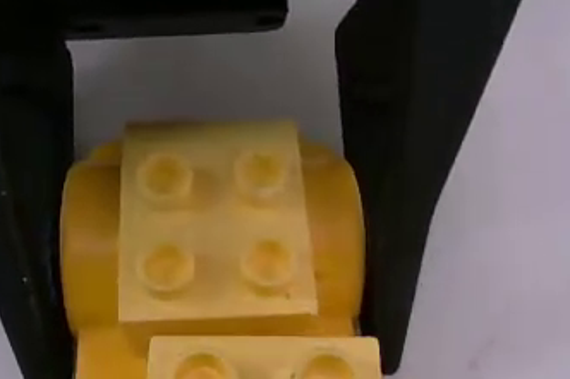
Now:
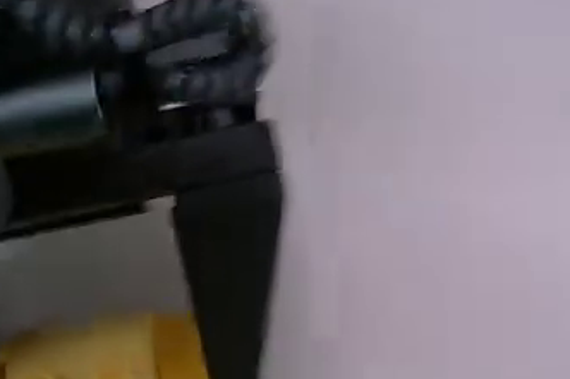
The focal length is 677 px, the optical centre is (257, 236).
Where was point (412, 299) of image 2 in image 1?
out of view
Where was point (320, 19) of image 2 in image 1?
out of view
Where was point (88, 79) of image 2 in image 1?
moved
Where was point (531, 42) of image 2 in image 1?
out of view
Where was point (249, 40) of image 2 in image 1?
moved
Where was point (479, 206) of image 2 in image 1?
out of view
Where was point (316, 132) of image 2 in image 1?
out of view
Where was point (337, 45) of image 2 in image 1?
out of view
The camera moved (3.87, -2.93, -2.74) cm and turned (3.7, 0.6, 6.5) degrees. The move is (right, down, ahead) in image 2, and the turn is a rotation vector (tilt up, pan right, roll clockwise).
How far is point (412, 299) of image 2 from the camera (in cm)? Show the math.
In image 1: out of view, so can't triangulate
Depth ≈ 19.8 cm
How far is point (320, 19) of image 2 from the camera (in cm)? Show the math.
In image 1: out of view, so can't triangulate
Depth ≈ 25.9 cm
